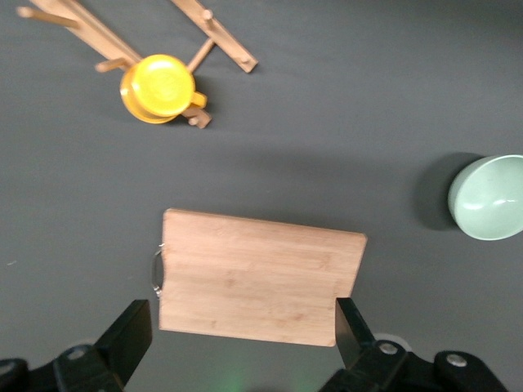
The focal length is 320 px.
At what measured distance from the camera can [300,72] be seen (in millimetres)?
449

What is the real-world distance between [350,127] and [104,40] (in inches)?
13.63

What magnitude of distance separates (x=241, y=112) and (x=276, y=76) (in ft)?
0.23

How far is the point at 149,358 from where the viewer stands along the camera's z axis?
0.62m

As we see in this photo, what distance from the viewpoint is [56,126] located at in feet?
1.53

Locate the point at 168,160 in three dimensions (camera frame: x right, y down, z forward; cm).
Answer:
(-14.8, -6.0, 48.7)

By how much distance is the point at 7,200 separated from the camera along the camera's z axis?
50.4 centimetres

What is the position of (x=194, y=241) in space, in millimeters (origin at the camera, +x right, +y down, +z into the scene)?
(-115, 69, 523)

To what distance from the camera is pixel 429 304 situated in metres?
0.59

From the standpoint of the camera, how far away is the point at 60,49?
432mm

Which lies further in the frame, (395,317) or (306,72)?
(395,317)

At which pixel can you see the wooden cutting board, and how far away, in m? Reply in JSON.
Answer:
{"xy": [258, 281], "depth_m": 0.552}

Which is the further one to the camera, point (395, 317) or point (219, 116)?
point (395, 317)

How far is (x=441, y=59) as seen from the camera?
0.45 m

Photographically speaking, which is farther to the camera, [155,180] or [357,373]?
[155,180]

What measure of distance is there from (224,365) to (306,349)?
0.548 feet

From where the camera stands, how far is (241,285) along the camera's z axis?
553 mm

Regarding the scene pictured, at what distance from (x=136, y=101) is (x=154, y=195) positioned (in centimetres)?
18.4
